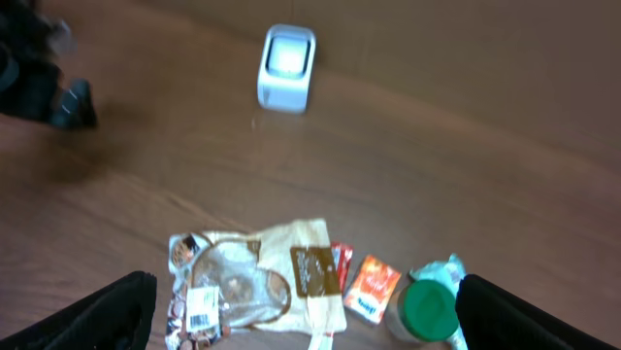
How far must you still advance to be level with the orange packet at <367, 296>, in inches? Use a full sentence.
Along the gripper's pointing direction, the orange packet at <367, 296> lies ahead of the fingertips by 9.4 inches.
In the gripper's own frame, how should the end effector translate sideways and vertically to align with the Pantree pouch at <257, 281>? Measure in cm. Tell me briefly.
It's 6.9 centimeters left and 23.4 centimeters down.
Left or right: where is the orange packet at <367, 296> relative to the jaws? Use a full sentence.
In this image, the orange packet at <367, 296> sits on the gripper's right.
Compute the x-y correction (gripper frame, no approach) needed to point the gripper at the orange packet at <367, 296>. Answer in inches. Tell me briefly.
It's 3.0 inches right and 9.7 inches down.
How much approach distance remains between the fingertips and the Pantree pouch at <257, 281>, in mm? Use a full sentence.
The approach-axis offset between the TCP and the Pantree pouch at <257, 281> is 250 millimeters.
